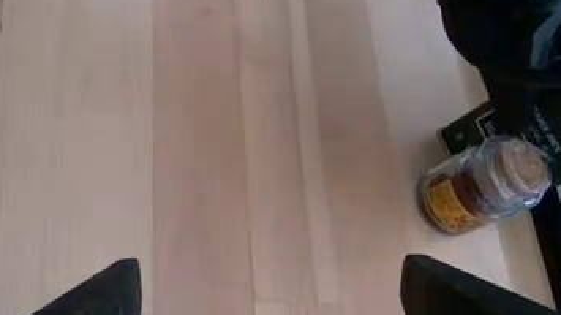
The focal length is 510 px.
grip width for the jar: 39 mm
